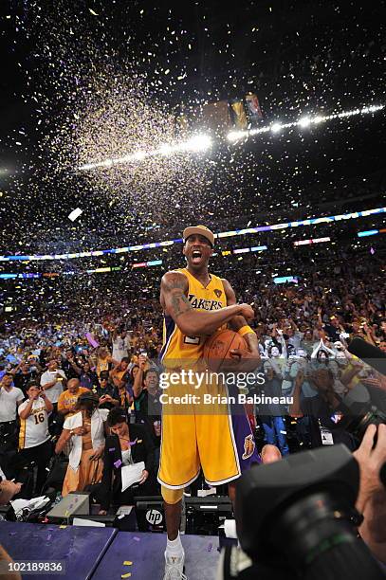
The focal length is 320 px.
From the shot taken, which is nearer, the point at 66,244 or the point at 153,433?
the point at 153,433

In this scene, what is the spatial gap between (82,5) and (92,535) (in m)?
8.19

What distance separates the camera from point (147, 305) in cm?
2045

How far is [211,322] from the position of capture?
1.89m

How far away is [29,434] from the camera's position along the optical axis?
493cm

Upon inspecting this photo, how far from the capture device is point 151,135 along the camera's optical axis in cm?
1611

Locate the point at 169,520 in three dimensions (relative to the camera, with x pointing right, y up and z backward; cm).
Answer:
(-15, -151, -205)

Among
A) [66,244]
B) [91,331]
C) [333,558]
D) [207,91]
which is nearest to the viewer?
[333,558]

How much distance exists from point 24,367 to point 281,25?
12677mm

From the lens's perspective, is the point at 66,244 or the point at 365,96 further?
the point at 66,244

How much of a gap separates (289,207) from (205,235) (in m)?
23.6

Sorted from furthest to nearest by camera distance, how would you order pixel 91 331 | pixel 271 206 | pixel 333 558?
1. pixel 271 206
2. pixel 91 331
3. pixel 333 558

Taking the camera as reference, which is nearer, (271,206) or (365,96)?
(365,96)

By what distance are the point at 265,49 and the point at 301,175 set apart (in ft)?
34.2

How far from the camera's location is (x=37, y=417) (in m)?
5.02

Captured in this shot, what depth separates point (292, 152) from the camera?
56.7 feet

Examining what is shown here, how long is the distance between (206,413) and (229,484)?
511mm

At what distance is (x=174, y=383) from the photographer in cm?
213

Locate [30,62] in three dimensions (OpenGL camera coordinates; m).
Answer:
(-3.88, 5.46, -7.54)

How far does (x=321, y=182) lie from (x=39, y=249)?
2406 centimetres

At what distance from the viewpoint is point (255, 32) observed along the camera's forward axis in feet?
32.7

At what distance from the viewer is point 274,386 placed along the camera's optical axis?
5.59 metres

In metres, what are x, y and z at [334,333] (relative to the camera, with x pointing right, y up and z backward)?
(3.56, -1.09, -7.93)
